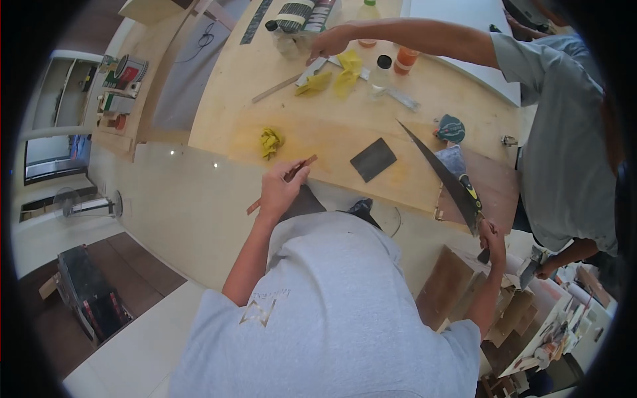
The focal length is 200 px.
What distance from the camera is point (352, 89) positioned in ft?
1.724

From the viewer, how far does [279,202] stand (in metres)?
0.412

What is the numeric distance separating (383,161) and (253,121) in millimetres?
416

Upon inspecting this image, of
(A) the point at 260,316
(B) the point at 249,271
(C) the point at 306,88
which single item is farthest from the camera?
(C) the point at 306,88

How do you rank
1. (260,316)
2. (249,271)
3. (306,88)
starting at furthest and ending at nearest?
1. (306,88)
2. (249,271)
3. (260,316)

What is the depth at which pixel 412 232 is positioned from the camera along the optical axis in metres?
1.392

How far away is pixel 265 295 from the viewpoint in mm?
257

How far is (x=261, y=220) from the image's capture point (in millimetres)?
406

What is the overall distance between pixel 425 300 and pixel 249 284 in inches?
60.10

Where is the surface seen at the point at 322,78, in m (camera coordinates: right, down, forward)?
(0.001, -0.390, 0.515)

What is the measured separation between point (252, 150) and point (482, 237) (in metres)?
0.734

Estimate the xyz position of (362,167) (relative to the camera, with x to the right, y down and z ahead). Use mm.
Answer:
(112, -113, 540)

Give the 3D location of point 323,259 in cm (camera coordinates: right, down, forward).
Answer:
(0.2, 9.0, 35.4)

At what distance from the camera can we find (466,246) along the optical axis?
1264mm

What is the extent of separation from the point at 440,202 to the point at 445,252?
101.0cm

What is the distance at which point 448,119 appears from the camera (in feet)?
1.551

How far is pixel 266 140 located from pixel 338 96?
0.815ft

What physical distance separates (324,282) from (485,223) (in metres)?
0.460

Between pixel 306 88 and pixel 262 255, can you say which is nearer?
pixel 262 255

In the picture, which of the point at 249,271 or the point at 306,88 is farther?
the point at 306,88

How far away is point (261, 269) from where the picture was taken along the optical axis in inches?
16.04

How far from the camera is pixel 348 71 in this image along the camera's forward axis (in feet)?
1.654

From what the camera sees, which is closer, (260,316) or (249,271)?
(260,316)
